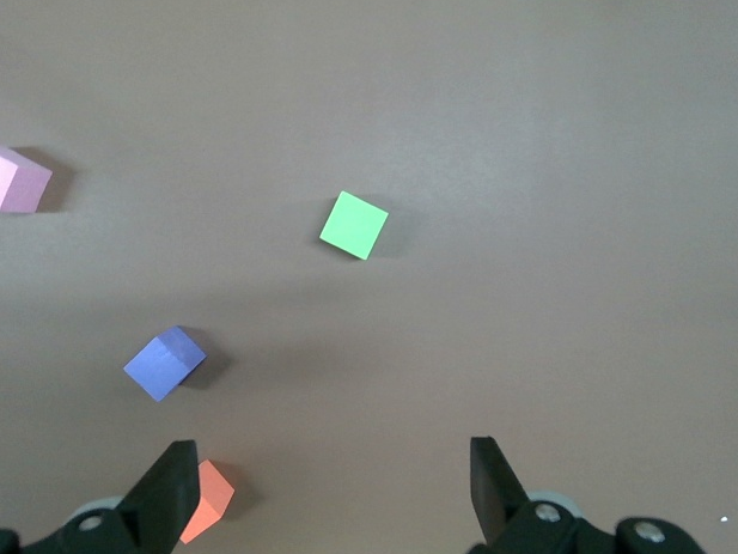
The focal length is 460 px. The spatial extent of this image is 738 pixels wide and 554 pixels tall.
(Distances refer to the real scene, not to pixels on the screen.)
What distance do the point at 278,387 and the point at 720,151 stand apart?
644 millimetres

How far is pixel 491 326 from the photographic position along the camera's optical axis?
1.998ft

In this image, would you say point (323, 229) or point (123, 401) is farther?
point (123, 401)

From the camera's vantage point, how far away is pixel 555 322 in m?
0.61

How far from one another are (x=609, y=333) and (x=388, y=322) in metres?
0.29

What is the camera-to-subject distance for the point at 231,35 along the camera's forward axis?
0.56m

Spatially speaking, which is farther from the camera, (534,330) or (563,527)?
(534,330)

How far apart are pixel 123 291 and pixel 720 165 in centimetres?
78.3

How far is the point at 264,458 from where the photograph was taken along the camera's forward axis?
2.068ft

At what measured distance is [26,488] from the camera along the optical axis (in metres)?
0.63

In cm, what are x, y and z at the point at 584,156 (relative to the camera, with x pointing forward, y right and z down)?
(58.2, 27.2, -15.3)

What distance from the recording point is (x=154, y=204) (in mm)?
586

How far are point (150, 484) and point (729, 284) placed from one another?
71.8cm

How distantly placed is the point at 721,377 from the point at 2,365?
0.96 metres

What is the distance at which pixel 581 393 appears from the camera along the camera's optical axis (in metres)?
0.62

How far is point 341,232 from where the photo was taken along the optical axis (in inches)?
21.07

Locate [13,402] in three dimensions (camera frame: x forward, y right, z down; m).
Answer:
(0.618, -0.480, 0.170)

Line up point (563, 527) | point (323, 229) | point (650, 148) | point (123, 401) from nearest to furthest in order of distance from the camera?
point (563, 527) → point (323, 229) → point (650, 148) → point (123, 401)

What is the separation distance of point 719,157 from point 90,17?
0.80 metres

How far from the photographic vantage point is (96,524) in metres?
0.10

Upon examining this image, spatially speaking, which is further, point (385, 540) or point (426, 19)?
point (385, 540)

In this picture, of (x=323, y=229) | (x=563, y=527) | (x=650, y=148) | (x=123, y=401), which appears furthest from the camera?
(x=123, y=401)

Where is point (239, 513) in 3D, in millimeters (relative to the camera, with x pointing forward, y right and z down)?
(641, -180, 330)
